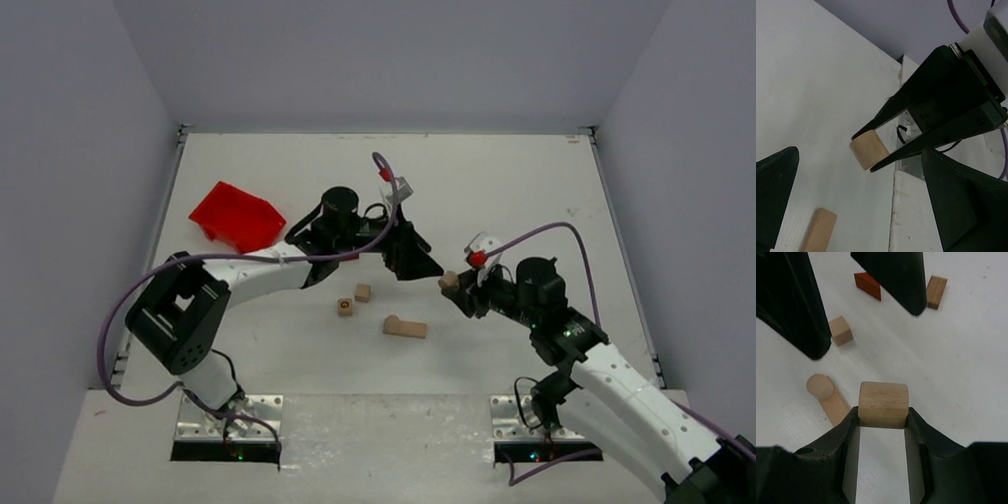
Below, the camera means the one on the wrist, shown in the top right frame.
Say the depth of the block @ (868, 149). 8.0 in
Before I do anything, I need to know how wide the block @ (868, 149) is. 1.2 in
